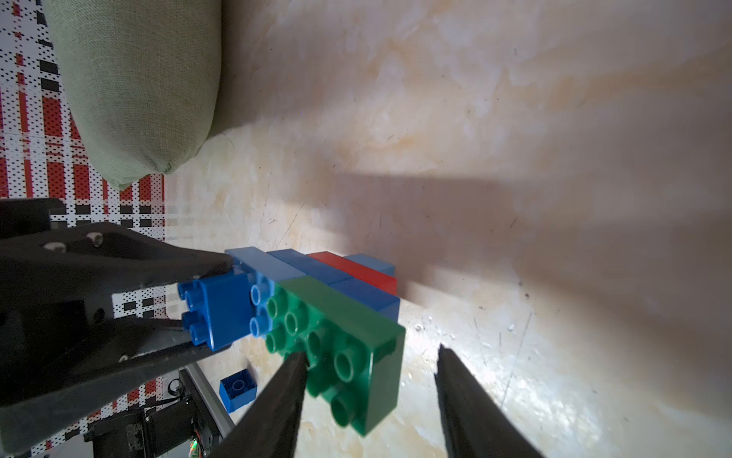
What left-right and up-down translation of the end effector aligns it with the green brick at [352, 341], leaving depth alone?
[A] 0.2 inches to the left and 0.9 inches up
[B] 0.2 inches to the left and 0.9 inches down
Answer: A
